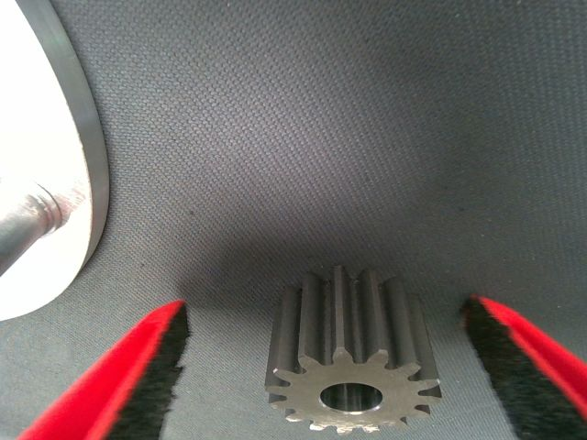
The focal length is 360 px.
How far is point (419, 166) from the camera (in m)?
0.071
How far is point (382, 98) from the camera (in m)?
0.063
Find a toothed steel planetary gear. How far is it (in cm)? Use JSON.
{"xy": [351, 366], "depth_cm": 7.7}
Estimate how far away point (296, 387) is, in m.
0.084
